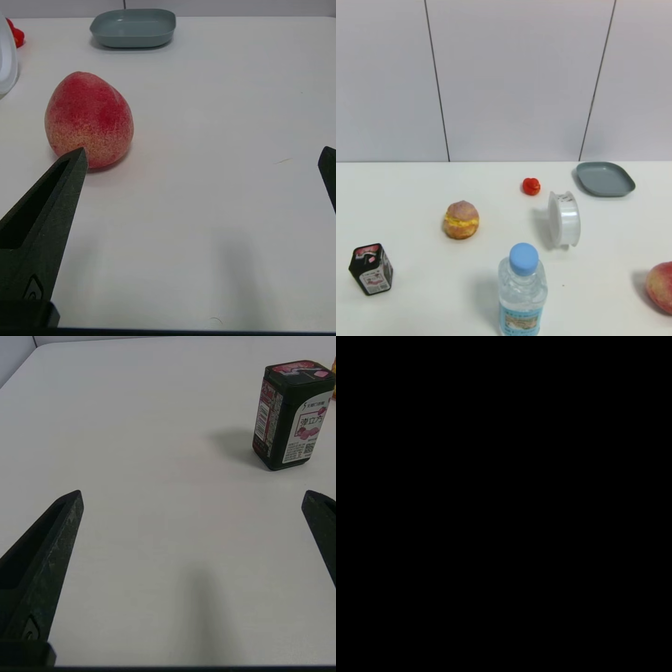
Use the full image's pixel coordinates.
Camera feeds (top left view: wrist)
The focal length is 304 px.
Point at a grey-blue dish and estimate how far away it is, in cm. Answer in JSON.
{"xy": [133, 28], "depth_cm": 52.1}
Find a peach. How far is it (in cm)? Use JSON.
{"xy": [89, 118], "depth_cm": 22.0}
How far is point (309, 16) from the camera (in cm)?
56.9
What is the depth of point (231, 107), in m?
0.34
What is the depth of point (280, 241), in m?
0.21
